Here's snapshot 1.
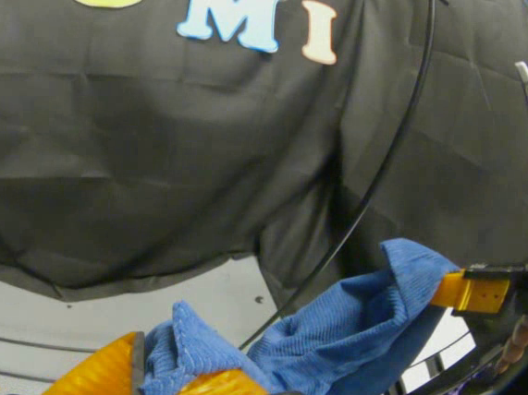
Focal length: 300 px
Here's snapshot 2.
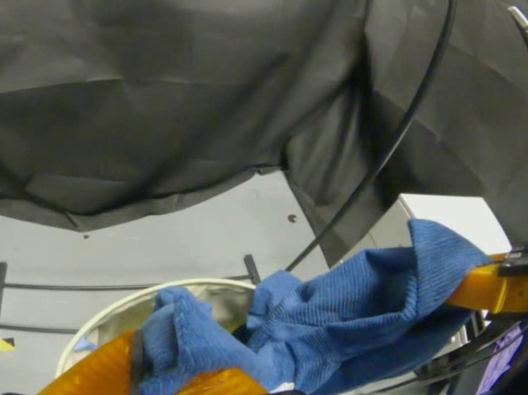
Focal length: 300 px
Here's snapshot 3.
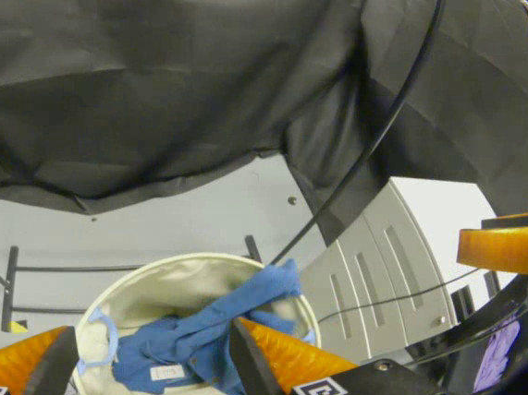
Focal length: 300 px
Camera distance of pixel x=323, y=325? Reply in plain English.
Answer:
Pixel x=323, y=325 has a depth from the camera of 98.4 centimeters.
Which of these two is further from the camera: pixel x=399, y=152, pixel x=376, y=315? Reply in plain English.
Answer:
Between pixel x=399, y=152 and pixel x=376, y=315, the greater distance from the camera belongs to pixel x=399, y=152.
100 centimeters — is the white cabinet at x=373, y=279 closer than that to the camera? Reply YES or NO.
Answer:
YES
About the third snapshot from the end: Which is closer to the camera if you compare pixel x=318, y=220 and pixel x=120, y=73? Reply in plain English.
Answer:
Between pixel x=318, y=220 and pixel x=120, y=73, the one closer to the camera is pixel x=120, y=73.
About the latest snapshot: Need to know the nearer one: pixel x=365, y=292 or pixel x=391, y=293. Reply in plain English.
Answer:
Measured from the camera, the closer of pixel x=365, y=292 and pixel x=391, y=293 is pixel x=391, y=293.
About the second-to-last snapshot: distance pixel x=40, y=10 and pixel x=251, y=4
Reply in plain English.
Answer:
The vector from pixel x=40, y=10 to pixel x=251, y=4 has a length of 50.6 centimeters.
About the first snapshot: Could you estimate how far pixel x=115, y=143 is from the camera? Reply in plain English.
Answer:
In camera coordinates, pixel x=115, y=143 has a depth of 72.3 centimeters.
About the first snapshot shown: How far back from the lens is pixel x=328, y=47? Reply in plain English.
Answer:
The camera is separated from pixel x=328, y=47 by 83.5 centimeters.
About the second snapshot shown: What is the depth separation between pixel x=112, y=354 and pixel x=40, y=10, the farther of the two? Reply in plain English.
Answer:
The depth offset of pixel x=40, y=10 relative to pixel x=112, y=354 is 29.4 centimeters.
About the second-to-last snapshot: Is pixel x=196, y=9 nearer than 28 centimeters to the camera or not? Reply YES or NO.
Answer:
NO
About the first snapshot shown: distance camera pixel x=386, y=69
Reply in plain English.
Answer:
The picture puts pixel x=386, y=69 at a depth of 91.1 centimeters.
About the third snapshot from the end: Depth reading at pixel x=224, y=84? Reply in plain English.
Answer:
Seen from the camera, pixel x=224, y=84 lies at a depth of 75.9 centimeters.
